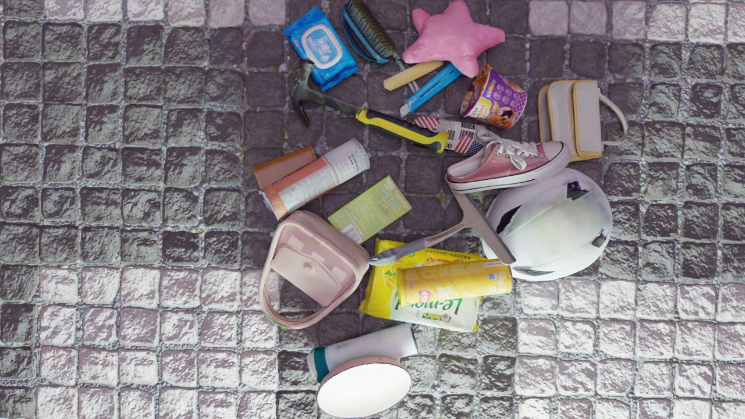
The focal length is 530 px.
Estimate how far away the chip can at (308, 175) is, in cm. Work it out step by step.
Edges: (266, 206), (365, 150)
True span parallel to the image plane ≈ 22.3 cm
Span in the image = √((365 − 266)² + (206 − 150)²) = 114 px
Distance = focal length × true span ÷ span in the image = 530 × 22.3 ÷ 114 = 103.7 cm
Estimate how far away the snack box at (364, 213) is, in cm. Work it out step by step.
Edges: (340, 231), (400, 190)
True span parallel to the image plane ≈ 15.0 cm
Span in the image = √((400 − 340)² + (231 − 190)²) = 73 px
Distance = focal length × true span ÷ span in the image = 530 × 15.0 ÷ 73 = 108.9 cm
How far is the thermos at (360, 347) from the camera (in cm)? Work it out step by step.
Edges: (308, 367), (414, 338)
True span parallel to the image plane ≈ 22.3 cm
Span in the image = √((414 − 308)² + (367 − 338)²) = 110 px
Distance = focal length × true span ÷ span in the image = 530 × 22.3 ÷ 110 = 107.4 cm
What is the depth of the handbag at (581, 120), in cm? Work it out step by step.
Edges: (538, 121), (627, 121)
True span parallel to the image plane ≈ 18.0 cm
Span in the image = 627 − 538 = 89 px
Distance = focal length × true span ÷ span in the image = 530 × 18.0 ÷ 89 = 107.2 cm
